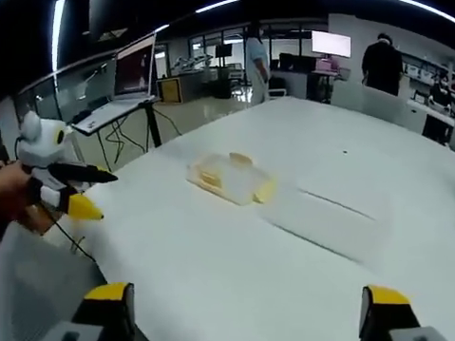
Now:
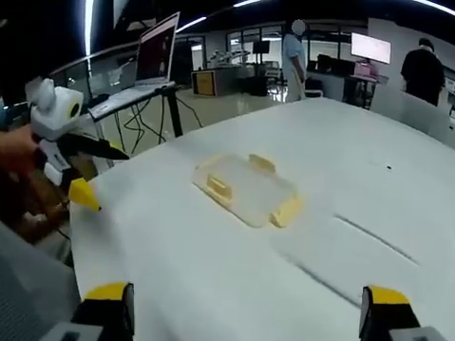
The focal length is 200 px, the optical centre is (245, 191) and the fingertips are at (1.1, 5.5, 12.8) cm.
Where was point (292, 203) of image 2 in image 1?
[269, 185]
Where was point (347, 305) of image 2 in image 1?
[325, 252]
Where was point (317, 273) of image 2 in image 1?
[295, 231]
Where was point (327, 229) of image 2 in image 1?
[298, 201]
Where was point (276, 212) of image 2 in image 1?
[257, 192]
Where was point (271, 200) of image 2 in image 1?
[252, 185]
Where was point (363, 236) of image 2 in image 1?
[328, 204]
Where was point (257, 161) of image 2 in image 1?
[237, 158]
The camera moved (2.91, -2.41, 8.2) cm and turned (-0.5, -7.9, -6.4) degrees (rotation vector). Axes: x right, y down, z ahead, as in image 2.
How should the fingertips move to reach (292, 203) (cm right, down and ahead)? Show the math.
In image 1: (269, 185)
Lens distortion: small
With the camera's turn undone = (269, 185) rotated by (0.5, 7.9, 6.4) degrees = (298, 187)
Shift in y = 187 - 203 = -16 px
Pixels from centre = 187 - 191 = -4 px
Depth = (focal length * move down - pixels from centre * move ahead) / shift = (200 * (-2.41) - (-4) * 8.2) / (-16) = (-482 - (-32.8)) / (-16) = -449.2 / (-16) = 28.1 cm
Right of the camera ~ 6.8 cm
Down from the camera ~ 1.8 cm
From the fingertips = (right, down, depth) - fingertips = (6.8, 1.8, 28.1) - (1.1, 5.5, 12.8) = (5.7, -3.7, 15.3) cm
Between the fingers? no
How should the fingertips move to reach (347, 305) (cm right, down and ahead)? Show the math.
In image 1: (325, 252)
Lens distortion: too large to triangulate
Estimated depth ~ 16.8 cm
Right of the camera ~ 10.9 cm
Down from the camera ~ 12.2 cm
From the fingertips = (right, down, depth) - fingertips = (10.9, 12.2, 16.8) - (1.1, 5.5, 12.8) = (9.8, 6.7, 4.0) cm
Between the fingers? no
